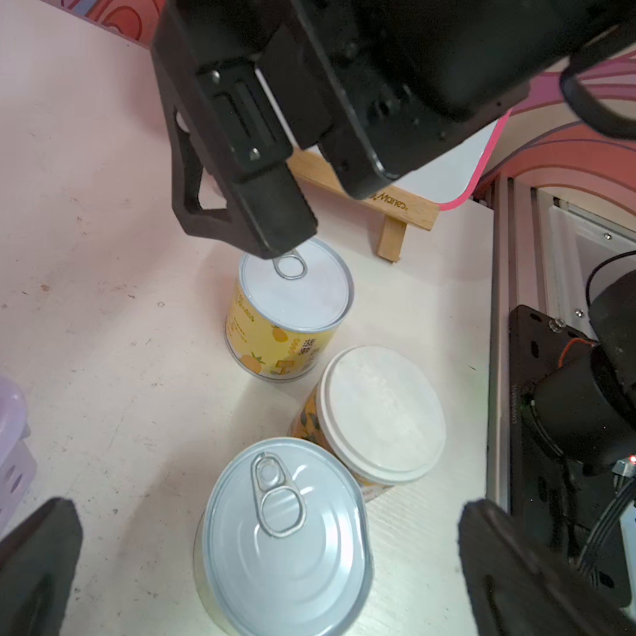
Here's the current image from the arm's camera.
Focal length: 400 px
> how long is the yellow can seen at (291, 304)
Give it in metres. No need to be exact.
0.09
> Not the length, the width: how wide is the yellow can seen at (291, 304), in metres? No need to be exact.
0.06
